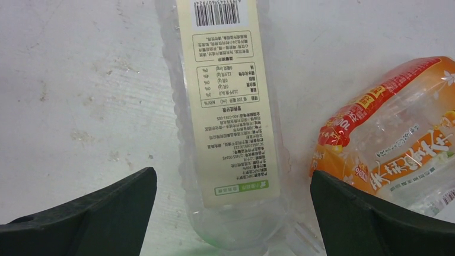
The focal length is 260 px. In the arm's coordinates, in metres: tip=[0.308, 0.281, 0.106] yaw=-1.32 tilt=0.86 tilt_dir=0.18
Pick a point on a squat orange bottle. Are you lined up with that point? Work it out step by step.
Squat orange bottle: pixel (415, 154)
Where the gripper would land if lowered vertically: (230, 170)
Error right in the picture ≈ 0.149 m
Error up in the picture ≈ 0.008 m
Picture right, in the arm's axes = (cos(yaw), sin(yaw)) = (cos(-1.32), sin(-1.32)) = (0.248, -0.969)
Picture up, in the arm's axes = (-sin(yaw), cos(yaw)) = (0.969, 0.248)
Move = error right × picture right + error up × picture up = 0.149 × (0.248, -0.969) + 0.008 × (0.969, 0.248) = (0.045, -0.142) m
New position = tip + move = (0.308, 0.281) + (0.045, -0.142) = (0.353, 0.139) m
Distance to move = √(0.045² + (-0.142)²) = 0.149 m
Lined up (within 0.02 m)? 0.149 ≥ 0.02, so no
